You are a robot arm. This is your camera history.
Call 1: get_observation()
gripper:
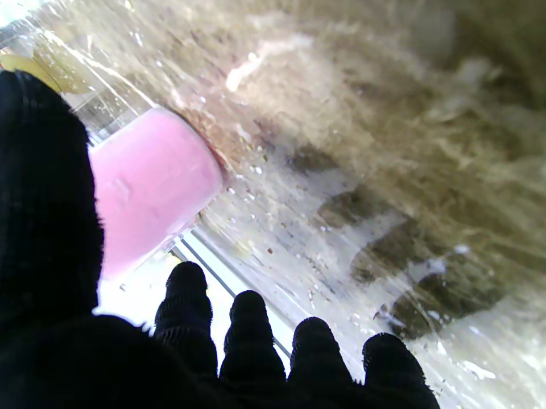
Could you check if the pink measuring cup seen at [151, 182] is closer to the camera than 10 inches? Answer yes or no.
yes
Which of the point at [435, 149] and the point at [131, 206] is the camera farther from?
That's the point at [131, 206].
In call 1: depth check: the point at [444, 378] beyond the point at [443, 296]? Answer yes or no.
yes
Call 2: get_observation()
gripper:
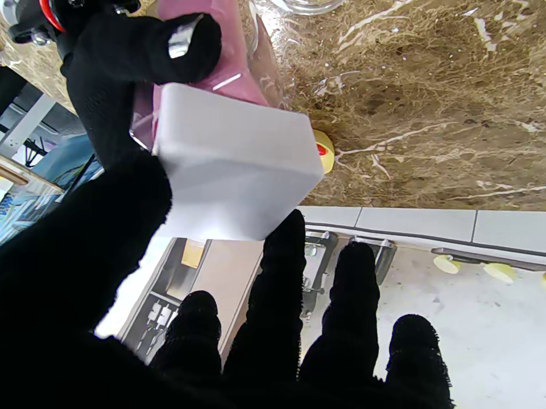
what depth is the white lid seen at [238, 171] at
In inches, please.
3.9 inches from the camera.
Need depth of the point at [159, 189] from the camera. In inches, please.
Depth: 3.2 inches.
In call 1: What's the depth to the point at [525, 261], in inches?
I'd estimate 2.8 inches.
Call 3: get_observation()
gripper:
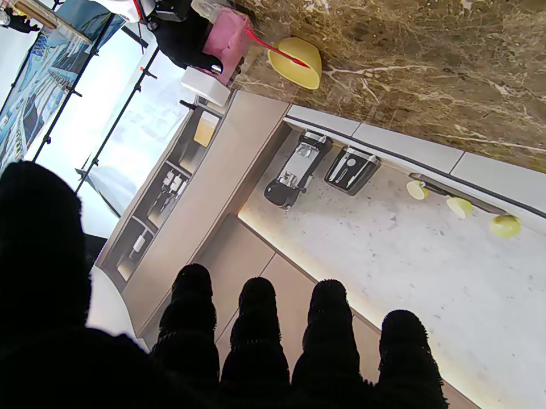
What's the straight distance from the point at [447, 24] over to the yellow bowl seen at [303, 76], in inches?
Close to 9.2 inches.
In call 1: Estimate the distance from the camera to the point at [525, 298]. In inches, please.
I'd say 3.1 inches.
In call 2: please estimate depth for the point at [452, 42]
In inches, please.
Approximately 12.6 inches.
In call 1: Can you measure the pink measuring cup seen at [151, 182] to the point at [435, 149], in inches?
Estimated: 4.7 inches.
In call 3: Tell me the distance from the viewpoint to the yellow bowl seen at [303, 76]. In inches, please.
20.3 inches from the camera.
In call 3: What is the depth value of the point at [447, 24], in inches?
About 12.5 inches from the camera.
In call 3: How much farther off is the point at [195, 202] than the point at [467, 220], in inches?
Roughly 16.8 inches farther from the camera.
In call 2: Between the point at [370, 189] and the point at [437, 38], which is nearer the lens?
The point at [437, 38], it seems.
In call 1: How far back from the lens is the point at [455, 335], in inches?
It's 4.5 inches away.
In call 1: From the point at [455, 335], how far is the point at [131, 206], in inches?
About 5.5 inches.
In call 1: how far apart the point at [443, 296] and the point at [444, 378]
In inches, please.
Close to 3.1 inches.
